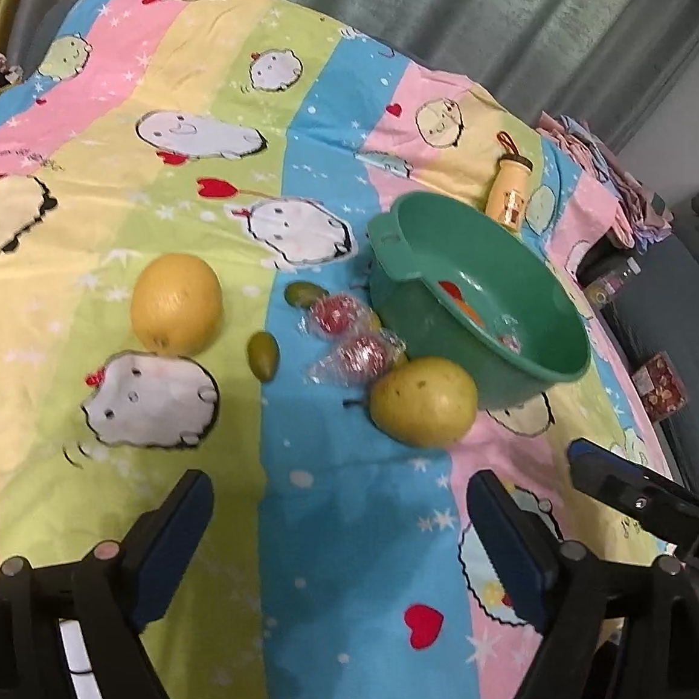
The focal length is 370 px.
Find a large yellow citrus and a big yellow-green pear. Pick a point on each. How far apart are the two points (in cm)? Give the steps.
Large yellow citrus: at (176, 304), depth ≈ 16.7 cm
Big yellow-green pear: at (423, 401), depth ≈ 19.7 cm
Gap across the image ≈ 13.5 cm
Depth gap = 19.7 − 16.7 = 3.0 cm
Straight-line distance = √(gap across the image² + depth gap²) = √(13.5² + 3.0²) = 13.8 cm
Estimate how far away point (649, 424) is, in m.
0.537
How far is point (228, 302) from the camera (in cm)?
23.1
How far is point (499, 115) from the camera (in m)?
0.519
